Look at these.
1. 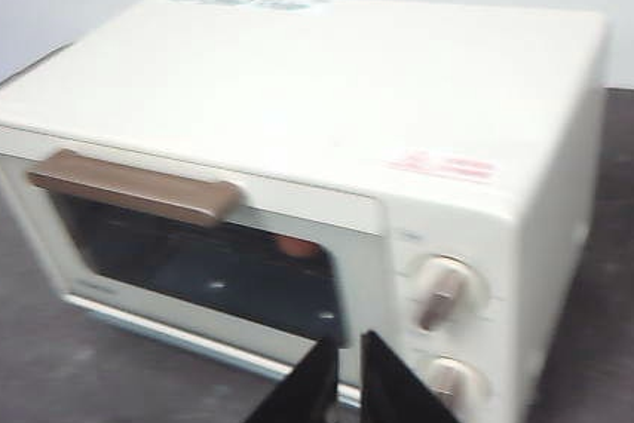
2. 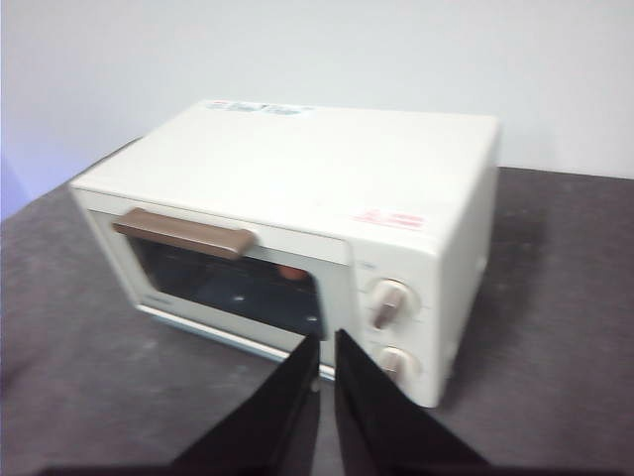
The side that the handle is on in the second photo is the left.
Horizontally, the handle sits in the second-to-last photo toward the left.
